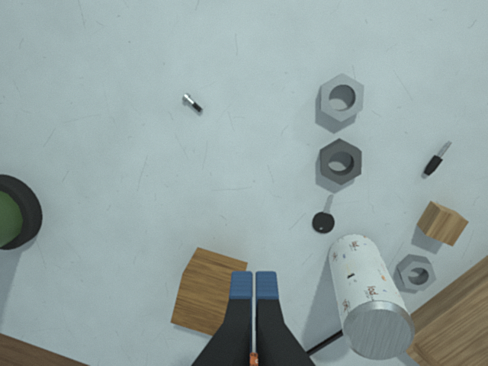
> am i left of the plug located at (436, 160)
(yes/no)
yes
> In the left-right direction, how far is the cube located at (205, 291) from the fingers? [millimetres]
left 48 millimetres
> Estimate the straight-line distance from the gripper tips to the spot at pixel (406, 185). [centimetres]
30.2 centimetres
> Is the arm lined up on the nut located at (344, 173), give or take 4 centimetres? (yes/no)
no
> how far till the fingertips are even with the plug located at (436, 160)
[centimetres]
24.5 centimetres
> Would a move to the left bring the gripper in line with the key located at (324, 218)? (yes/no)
no
